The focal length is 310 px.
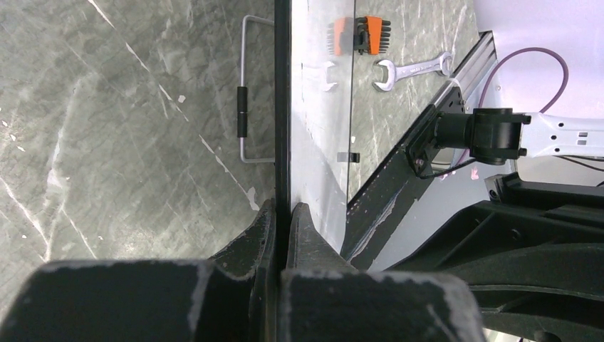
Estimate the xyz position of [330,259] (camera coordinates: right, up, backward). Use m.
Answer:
(0.008, -0.023, -0.082)

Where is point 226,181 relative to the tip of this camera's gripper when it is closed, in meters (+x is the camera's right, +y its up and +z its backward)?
(-0.074, 0.008, -0.181)

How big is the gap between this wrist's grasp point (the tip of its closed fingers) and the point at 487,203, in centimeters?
12.7

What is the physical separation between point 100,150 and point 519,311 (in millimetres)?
304

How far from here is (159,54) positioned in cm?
27.1

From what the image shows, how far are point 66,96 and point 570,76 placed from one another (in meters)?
0.857

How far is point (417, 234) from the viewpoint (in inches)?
23.33

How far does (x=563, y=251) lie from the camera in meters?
0.123

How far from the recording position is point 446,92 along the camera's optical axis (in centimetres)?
58.1

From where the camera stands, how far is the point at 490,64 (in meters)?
0.688

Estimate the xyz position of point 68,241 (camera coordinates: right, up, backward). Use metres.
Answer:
(-0.191, -0.056, -0.249)

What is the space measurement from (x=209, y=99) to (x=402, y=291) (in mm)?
303

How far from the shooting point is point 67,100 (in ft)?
0.774

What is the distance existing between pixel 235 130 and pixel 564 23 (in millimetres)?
673

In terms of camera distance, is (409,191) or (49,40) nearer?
(49,40)

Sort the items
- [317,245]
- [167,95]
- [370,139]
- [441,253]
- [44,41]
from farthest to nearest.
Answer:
1. [370,139]
2. [167,95]
3. [44,41]
4. [441,253]
5. [317,245]

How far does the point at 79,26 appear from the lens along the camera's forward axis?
0.234 m

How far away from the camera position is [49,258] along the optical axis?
0.799 ft

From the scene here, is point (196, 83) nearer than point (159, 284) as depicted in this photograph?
No

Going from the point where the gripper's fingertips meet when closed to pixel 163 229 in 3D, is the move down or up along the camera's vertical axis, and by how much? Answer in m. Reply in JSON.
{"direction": "down", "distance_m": 0.037}

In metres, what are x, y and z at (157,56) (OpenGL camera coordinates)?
(-0.128, 0.103, -0.270)

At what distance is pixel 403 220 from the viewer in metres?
0.553

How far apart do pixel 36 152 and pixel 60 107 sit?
3.8 centimetres

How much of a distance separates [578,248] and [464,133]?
44.4cm

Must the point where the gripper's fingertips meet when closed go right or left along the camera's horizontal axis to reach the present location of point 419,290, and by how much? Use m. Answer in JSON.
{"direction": "right", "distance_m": 0.019}

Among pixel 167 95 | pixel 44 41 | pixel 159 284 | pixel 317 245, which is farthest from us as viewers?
pixel 167 95

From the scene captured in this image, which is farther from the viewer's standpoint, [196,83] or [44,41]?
[196,83]
